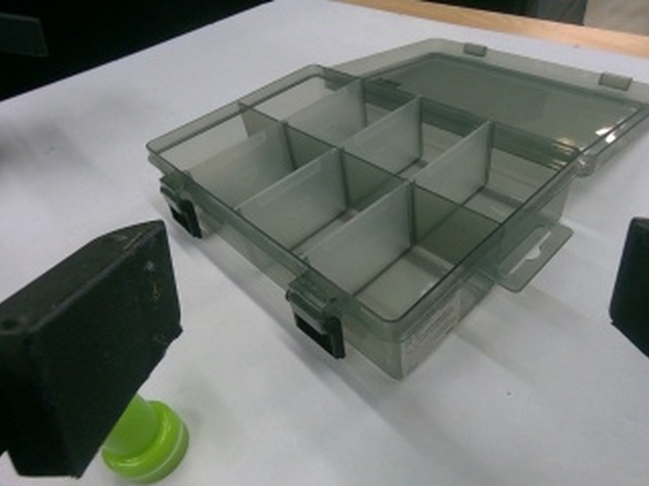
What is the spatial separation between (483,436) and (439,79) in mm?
283

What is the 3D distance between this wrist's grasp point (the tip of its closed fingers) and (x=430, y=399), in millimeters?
79

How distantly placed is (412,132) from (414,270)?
0.093m

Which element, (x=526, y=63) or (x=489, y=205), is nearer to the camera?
(x=489, y=205)

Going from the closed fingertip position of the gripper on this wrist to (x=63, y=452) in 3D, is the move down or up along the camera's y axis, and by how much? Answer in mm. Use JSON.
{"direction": "down", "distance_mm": 21}

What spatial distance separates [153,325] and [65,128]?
392 millimetres

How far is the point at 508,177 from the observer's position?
0.233m

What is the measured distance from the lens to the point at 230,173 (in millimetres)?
250

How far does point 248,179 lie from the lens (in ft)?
0.852

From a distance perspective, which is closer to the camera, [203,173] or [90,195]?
[203,173]

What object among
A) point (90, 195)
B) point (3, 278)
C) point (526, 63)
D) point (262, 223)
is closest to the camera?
point (262, 223)

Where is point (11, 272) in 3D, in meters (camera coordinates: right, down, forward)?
(-0.179, 0.017, 0.268)

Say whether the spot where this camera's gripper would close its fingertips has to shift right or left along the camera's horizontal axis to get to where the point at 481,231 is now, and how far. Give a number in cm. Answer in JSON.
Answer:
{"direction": "right", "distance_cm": 4.6}

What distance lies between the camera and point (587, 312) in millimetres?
178

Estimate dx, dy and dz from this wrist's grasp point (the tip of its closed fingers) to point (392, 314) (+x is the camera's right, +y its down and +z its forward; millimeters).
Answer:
(12, 26, 85)

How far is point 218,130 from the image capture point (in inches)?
11.24

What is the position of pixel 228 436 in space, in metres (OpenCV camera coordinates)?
(-0.036, 0.074, 0.171)

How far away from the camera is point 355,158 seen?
219 mm

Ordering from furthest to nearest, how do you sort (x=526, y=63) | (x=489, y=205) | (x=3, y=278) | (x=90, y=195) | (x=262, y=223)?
(x=526, y=63) > (x=90, y=195) > (x=3, y=278) > (x=489, y=205) > (x=262, y=223)

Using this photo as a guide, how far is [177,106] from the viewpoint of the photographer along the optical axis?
1.303ft

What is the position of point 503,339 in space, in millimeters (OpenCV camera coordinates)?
(75, 40, 177)

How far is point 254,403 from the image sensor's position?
178 millimetres

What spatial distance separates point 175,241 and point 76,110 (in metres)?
0.251

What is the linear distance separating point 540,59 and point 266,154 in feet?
0.829

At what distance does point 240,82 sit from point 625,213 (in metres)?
0.335

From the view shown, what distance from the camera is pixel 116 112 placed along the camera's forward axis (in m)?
0.410

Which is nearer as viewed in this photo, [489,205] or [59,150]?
[489,205]
